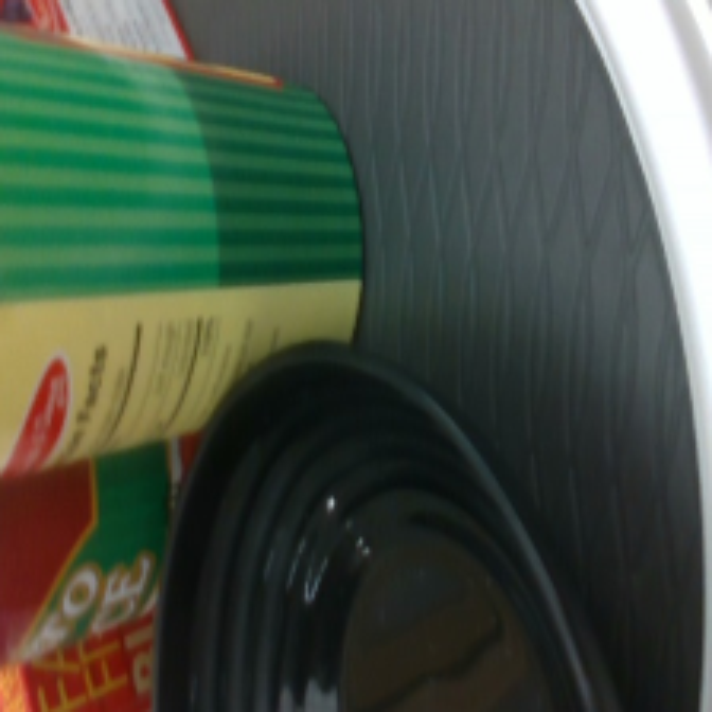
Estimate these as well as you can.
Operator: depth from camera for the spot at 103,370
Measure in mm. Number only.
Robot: 163
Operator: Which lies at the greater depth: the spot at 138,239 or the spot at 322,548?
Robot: spot at 322,548
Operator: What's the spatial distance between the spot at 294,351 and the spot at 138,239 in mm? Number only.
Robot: 36
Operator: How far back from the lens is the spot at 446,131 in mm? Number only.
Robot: 193
